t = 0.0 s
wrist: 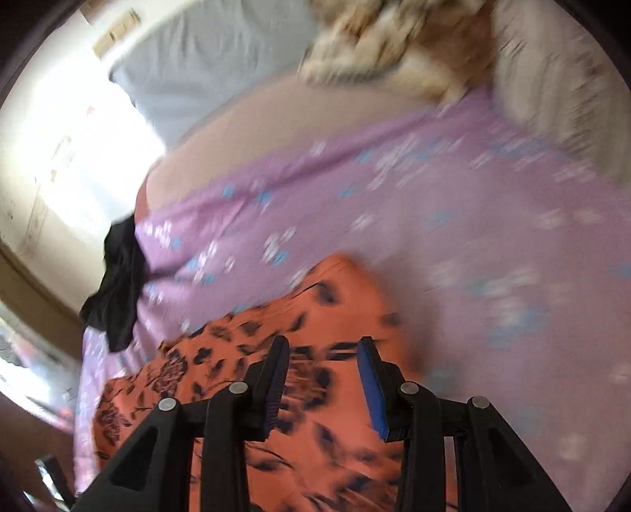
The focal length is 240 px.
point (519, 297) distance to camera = 0.146 metres
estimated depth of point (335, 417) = 0.141 metres
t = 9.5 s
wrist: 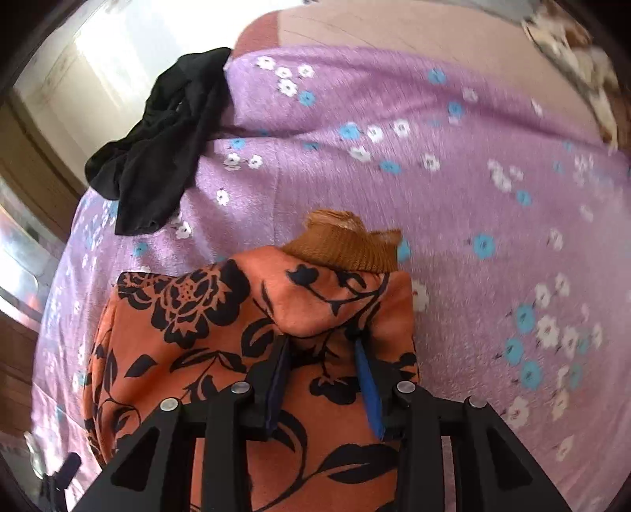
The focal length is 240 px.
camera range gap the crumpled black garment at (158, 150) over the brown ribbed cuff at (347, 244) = 0.130 metres
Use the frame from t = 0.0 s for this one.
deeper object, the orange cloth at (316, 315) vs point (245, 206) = point (245, 206)
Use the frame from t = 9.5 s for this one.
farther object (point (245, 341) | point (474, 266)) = point (474, 266)
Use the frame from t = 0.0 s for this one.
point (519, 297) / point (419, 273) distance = 0.095 metres
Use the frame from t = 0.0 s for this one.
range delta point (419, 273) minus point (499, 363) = 0.076 metres
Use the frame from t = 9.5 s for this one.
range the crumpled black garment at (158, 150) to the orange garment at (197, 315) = 0.279 metres
